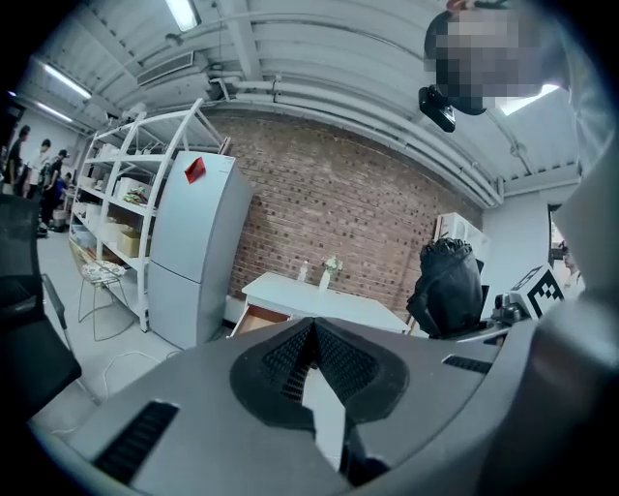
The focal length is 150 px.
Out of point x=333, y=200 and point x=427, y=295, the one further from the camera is point x=333, y=200.
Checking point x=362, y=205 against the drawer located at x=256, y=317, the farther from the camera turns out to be point x=362, y=205.
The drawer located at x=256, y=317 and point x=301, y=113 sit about 2.06 m from each other.
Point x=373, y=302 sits 1.34 m from the camera.
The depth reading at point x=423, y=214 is 1.50 m.
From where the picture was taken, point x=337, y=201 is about 1.42 m away.
